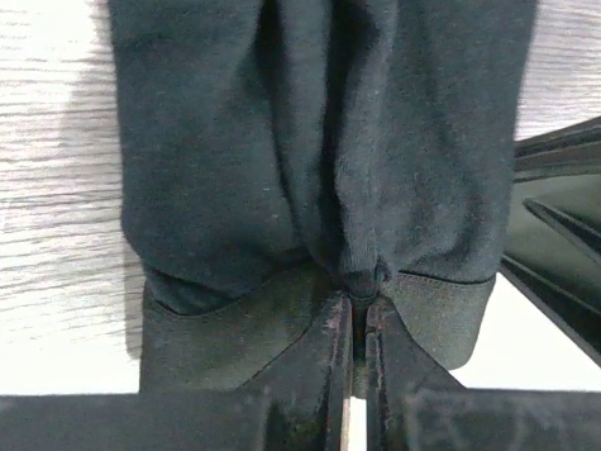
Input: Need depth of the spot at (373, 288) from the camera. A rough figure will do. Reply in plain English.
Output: It's 0.14m away.
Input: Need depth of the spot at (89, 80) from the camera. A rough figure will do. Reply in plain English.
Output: It's 0.12m away.
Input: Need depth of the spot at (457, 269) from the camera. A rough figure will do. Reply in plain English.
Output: It's 0.15m away.
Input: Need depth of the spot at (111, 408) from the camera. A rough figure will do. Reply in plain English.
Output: It's 0.04m away.
